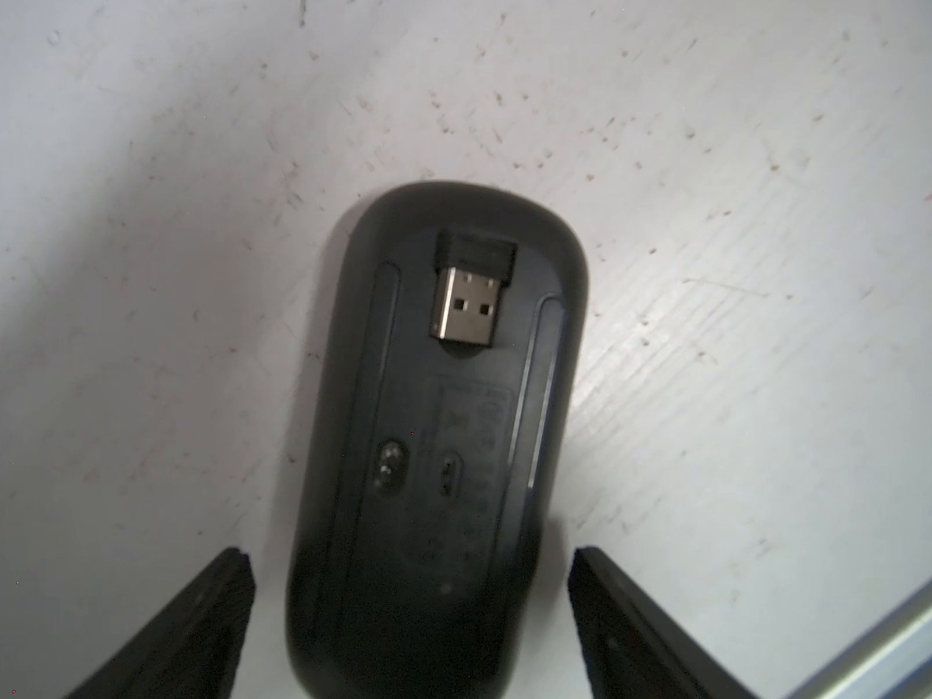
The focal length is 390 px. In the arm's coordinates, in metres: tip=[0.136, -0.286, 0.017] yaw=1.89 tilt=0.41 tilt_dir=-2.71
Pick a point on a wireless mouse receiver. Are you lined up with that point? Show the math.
Wireless mouse receiver: pixel (459, 309)
Spot straight below the gripper: (412, 563)
Offset right in the picture: about 0.011 m
Offset up in the picture: about 0.058 m
Picture right, in the arm's axes = (cos(yaw), sin(yaw)) = (cos(1.89), sin(1.89)) = (-0.314, 0.949)
Picture up, in the arm's axes = (-sin(yaw), cos(yaw)) = (-0.949, -0.314)
Move = offset right * picture right + offset up * picture up = 0.011 * (-0.314, 0.949) + 0.058 * (-0.949, -0.314) = (-0.058, -0.008) m
Target = tip + move = (0.136, -0.286) + (-0.058, -0.008) = (0.078, -0.294) m
Length of the move = sqrt((-0.058)^2 + (-0.008)^2) = 0.059 m
Lined up (within 0.02 m)? 0.059 >= 0.02, so no
